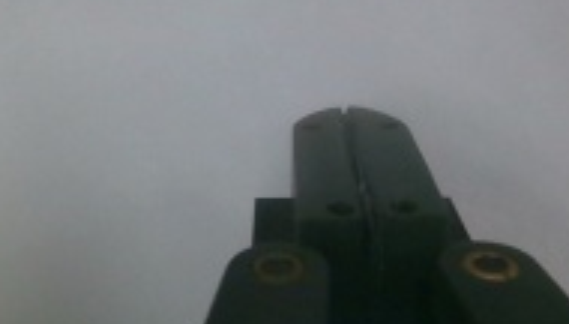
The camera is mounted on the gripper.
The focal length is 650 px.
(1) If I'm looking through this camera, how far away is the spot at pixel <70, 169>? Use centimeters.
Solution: 13.6 cm or so.
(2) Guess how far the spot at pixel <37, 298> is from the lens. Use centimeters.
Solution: Estimated at 12.9 cm.
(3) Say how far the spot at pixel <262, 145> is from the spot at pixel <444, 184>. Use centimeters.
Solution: 3.7 cm
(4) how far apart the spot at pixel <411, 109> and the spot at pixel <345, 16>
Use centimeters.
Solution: About 2.5 cm apart.
